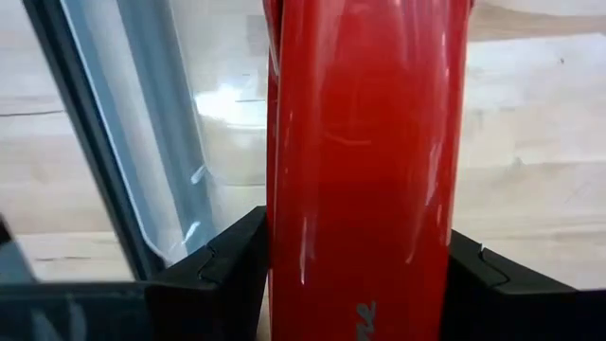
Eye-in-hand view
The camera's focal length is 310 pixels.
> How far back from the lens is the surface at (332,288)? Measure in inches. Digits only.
2.7
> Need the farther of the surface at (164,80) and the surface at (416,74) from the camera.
surface at (164,80)
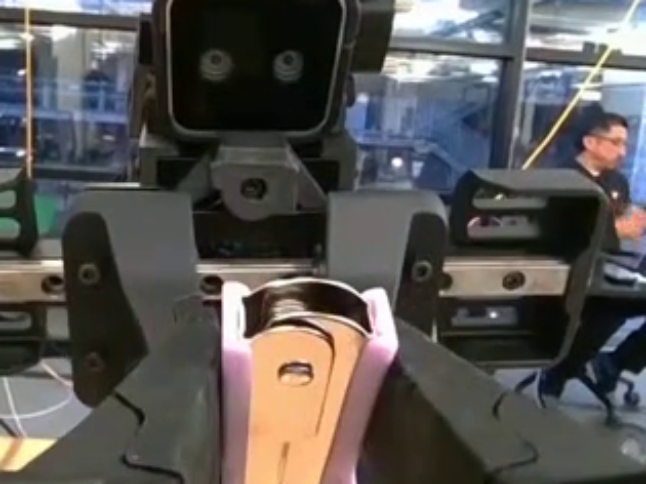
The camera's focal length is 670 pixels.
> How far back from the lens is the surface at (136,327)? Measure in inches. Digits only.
5.5
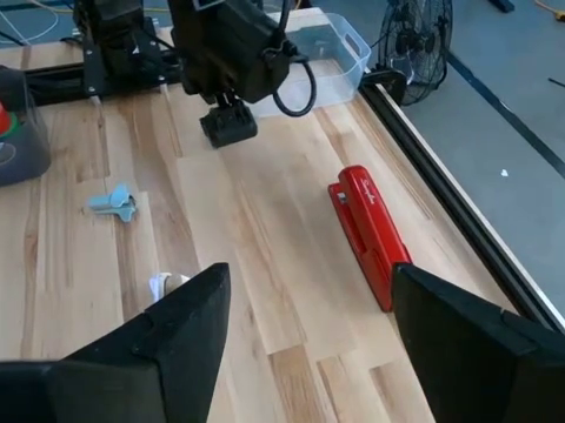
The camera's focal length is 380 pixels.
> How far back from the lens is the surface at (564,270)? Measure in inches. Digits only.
56.8
